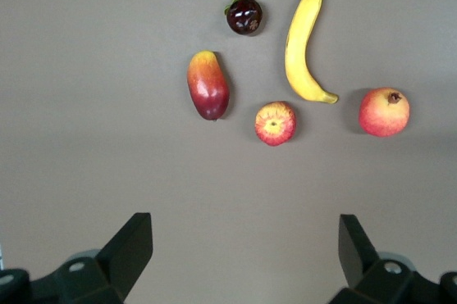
Prompt: Starting your eye at the apple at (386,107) in the image and moving it to the red fruit at (207,82), does your gaze move left or right?
Response: Left.

Prompt: Nudging the banana so it sits further from the image's vertical centre line means moving it which way, right or left?
Response: Right.

Prompt: Drawing a vertical line through the apple, how many of the banana and the apple lie strictly to its right in the picture: none or one?
Response: None.

